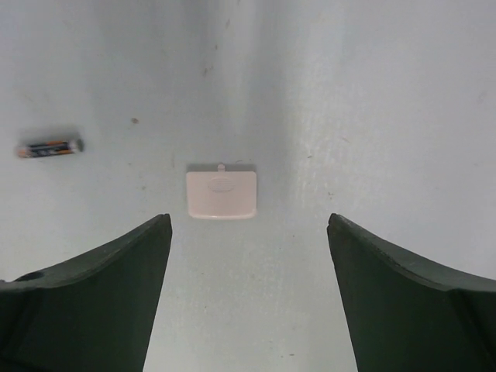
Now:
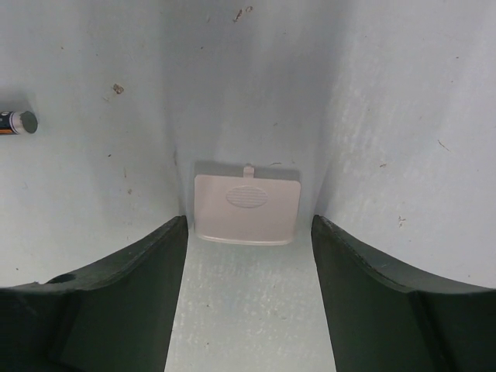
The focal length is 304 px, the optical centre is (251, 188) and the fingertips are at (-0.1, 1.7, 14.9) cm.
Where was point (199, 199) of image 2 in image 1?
[190, 189]
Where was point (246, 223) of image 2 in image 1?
[223, 204]
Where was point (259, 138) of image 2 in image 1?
[226, 145]
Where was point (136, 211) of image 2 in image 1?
[148, 201]
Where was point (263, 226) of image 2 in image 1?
[234, 205]
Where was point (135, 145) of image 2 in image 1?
[146, 156]
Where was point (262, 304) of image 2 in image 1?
[242, 269]
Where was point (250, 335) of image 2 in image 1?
[237, 297]
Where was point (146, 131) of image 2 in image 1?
[153, 146]
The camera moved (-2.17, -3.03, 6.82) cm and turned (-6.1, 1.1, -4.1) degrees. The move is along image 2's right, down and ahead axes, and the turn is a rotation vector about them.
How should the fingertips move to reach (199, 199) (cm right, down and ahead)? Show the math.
In image 1: (190, 189)
Lens distortion: small
Corrected for the turn = (190, 189) rotated by (6.1, -1.1, 4.1) degrees = (185, 152)
Shift in y = 152 − 199 = -47 px
Pixels from centre = 152 − 188 = -36 px
Depth = (focal length × move down − pixels from centre × move ahead) / shift = (304 × (-3.03) − (-36) × 6.82) / (-47) = (-921.12 − (-245.52)) / (-47) = -675.6 / (-47) = 14.4 cm
Right of the camera = (x − centre x) × depth / focal length = (199 − 251) × 14.4 / 304 = -2.5 cm
Down from the camera = (y − centre y) × depth / focal length = (199 − 188) × 14.4 / 304 = 0.5 cm
Offset = (right, down, depth) − fingertips = (-2.5, 0.5, 14.4) − (-0.1, 1.7, 14.9) = (-2.4, -1.2, -0.5) cm
Between the fingers? maybe
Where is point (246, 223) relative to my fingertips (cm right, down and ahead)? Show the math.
In image 1: (223, 204)
Lens distortion: small
Corrected for the turn = (223, 204) rotated by (6.1, -1.1, 4.1) degrees = (217, 169)
Shift in y = 169 − 223 = -54 px
Pixels from centre = 169 − 188 = -19 px
Depth = (focal length × move down − pixels from centre × move ahead) / shift = (304 × (-3.03) − (-19) × 6.82) / (-54) = (-921.12 − (-129.58)) / (-54) = -791.54 / (-54) = 14.7 cm
Right of the camera = (x − centre x) × depth / focal length = (246 − 251) × 14.7 / 304 = -0.2 cm
Down from the camera = (y − centre y) × depth / focal length = (223 − 188) × 14.7 / 304 = 1.7 cm
Offset = (right, down, depth) − fingertips = (-0.2, 1.7, 14.7) − (-0.1, 1.7, 14.9) = (-0.1, 0.0, -0.2) cm
Between the fingers? yes
